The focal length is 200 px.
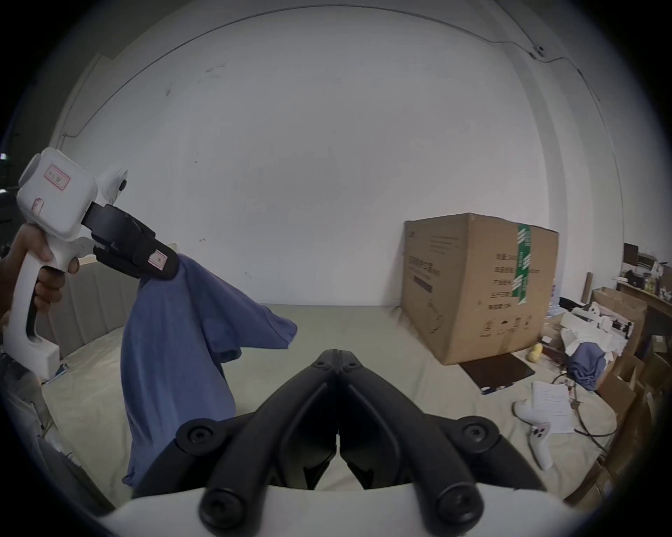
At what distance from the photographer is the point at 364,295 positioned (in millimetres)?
1153

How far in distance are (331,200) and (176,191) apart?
3.615 feet

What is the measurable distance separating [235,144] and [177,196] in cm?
54.4

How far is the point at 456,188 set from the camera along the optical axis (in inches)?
39.98

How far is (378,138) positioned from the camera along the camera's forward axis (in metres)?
0.978

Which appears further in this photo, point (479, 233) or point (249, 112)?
point (249, 112)

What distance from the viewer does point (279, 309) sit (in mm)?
1052

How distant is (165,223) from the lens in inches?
42.20

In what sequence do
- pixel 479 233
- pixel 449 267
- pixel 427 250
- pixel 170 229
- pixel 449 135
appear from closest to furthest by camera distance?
pixel 479 233
pixel 449 267
pixel 427 250
pixel 449 135
pixel 170 229

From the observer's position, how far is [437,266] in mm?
679

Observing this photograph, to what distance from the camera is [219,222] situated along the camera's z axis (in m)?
1.081

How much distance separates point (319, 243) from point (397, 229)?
1.471 ft

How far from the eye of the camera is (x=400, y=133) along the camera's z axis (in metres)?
0.964

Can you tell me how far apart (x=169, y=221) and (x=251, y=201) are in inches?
27.32

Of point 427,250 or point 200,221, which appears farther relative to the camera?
point 200,221

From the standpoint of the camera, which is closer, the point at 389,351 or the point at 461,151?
the point at 389,351

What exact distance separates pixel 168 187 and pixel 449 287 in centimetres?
176.5

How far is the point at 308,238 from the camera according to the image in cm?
109.7

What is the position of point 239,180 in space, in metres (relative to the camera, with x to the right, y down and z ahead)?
(-0.577, -0.530, 1.035)

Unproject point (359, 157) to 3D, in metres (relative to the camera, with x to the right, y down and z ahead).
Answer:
(0.137, -0.626, 1.006)

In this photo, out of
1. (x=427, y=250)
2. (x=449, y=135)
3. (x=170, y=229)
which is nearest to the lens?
(x=427, y=250)

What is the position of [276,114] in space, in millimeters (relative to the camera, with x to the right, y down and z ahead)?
(-363, -951, 955)

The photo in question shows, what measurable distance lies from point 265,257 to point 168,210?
2.821ft
